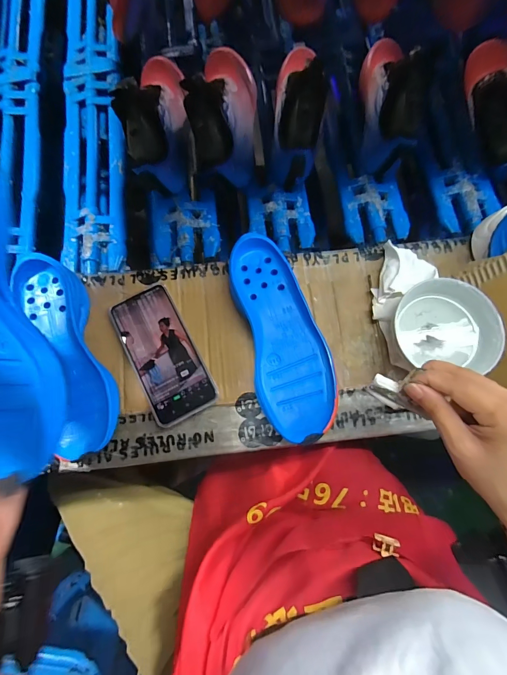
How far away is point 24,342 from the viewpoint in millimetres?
212

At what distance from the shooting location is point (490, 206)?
496 mm

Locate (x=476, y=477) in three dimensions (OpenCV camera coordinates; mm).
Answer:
(169, 106, 254)

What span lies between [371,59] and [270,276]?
0.403m

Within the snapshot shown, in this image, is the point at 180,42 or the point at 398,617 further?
the point at 180,42

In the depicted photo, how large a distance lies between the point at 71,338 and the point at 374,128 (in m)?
0.493

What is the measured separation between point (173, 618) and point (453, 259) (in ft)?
1.874

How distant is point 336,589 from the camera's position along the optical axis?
1.021ft

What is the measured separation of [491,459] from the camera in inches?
9.56

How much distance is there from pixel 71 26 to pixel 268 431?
782 millimetres

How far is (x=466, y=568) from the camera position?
0.938ft

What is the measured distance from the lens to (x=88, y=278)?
42.9 cm

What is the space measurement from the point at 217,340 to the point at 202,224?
0.613 feet

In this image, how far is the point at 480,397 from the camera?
0.253 meters

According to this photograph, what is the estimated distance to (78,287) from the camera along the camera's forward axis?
0.406m

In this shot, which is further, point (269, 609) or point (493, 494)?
point (269, 609)

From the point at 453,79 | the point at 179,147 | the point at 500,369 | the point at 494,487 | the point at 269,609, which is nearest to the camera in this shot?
the point at 494,487

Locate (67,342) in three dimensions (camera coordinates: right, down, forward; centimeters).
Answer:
(-21.6, 0.6, 38.7)

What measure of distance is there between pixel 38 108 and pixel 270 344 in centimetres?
57.0

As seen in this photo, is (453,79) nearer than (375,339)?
No

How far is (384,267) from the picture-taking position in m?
0.409

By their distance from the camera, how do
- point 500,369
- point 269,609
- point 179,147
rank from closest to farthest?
point 269,609 < point 500,369 < point 179,147

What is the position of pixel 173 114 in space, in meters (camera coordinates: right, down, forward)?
(-0.113, -0.314, 0.469)
